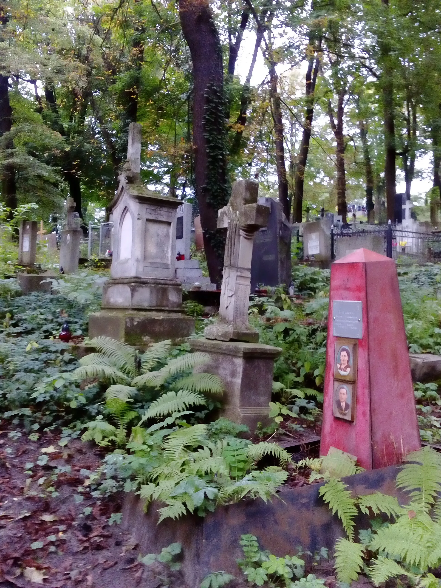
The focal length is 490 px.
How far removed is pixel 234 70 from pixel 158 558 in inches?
622

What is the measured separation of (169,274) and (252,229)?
7.34 ft

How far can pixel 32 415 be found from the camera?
14.5 ft

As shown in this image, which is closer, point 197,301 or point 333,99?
point 197,301

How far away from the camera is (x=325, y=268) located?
49.1 feet

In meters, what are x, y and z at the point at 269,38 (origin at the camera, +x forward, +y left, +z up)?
(11.29, -1.13, 5.91)

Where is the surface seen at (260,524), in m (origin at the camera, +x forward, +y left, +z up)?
(2.95, -0.24, -1.39)

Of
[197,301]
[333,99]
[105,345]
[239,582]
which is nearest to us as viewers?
[239,582]

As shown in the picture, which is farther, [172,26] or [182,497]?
[172,26]

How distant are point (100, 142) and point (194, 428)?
18.5 m

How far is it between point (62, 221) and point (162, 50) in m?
12.5

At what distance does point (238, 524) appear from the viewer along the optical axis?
9.52 feet

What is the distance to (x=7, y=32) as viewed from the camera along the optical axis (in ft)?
50.8

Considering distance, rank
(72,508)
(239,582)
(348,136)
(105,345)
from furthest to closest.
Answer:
(348,136), (105,345), (72,508), (239,582)

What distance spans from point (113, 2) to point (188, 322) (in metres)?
11.4

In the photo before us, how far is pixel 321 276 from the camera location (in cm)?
1186

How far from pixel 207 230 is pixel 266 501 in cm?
716

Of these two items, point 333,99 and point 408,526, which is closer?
point 408,526

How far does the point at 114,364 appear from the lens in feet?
16.3

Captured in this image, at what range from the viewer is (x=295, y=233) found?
18.6 metres

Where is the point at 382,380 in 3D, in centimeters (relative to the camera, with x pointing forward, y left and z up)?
(355, -118, -63)

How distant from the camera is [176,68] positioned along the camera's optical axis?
529 inches

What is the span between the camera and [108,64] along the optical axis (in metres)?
14.8
